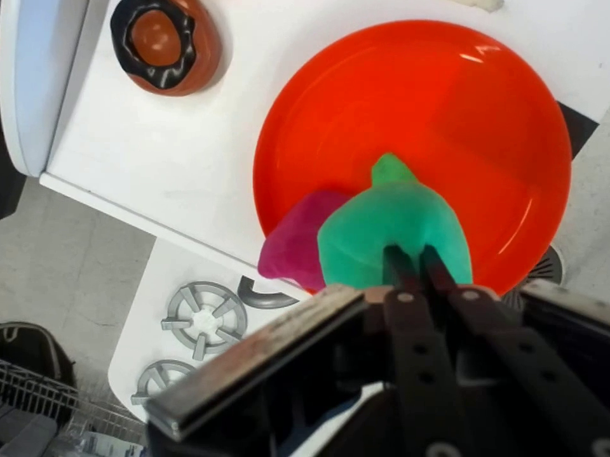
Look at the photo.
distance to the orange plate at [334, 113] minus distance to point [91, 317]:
-107 centimetres
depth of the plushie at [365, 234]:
17 centimetres
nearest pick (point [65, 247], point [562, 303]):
point [562, 303]
